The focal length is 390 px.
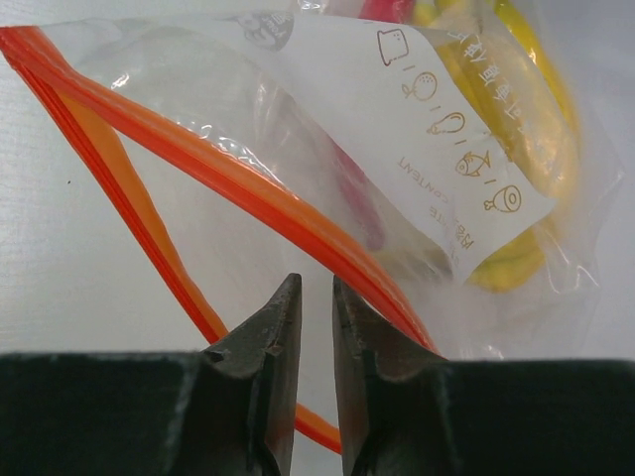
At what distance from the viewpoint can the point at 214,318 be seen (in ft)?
0.639

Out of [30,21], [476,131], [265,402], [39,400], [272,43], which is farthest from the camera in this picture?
[30,21]

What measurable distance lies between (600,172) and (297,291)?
1.005 feet

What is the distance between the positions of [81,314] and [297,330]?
0.118m

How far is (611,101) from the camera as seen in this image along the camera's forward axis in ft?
1.056

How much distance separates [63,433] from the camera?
0.030 m

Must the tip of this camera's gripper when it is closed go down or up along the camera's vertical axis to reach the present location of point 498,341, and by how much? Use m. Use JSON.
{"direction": "down", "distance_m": 0.053}

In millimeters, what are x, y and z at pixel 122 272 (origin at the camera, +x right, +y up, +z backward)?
(-93, -16, -181)

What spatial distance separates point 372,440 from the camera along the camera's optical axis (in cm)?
6.1

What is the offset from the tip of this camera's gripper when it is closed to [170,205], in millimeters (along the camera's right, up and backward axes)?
(-72, 32, -40)

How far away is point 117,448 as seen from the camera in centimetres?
3.0

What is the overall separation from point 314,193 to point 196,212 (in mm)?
61

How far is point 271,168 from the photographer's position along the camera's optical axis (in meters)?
0.203

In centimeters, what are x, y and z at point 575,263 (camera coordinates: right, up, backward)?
(19.5, -2.0, -29.4)

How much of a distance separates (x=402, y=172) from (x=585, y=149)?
0.256m

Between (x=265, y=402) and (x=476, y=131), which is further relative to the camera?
(x=476, y=131)

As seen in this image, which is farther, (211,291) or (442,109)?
(211,291)

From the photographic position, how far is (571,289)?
0.291 meters

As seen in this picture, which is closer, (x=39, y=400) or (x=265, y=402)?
(x=39, y=400)

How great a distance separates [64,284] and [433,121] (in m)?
0.168

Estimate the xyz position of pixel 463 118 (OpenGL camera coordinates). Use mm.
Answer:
(48, 40, -129)

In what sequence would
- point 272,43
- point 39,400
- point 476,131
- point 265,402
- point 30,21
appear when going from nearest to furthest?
point 39,400 → point 265,402 → point 272,43 → point 476,131 → point 30,21

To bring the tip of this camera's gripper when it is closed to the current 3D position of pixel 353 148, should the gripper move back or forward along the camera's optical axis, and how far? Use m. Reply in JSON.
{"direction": "back", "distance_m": 0.025}

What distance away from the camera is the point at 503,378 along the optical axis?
0.033 meters

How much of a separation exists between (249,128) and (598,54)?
1.004 feet

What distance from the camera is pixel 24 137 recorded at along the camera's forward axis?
16.8cm

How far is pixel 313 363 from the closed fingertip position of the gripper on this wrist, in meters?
0.084
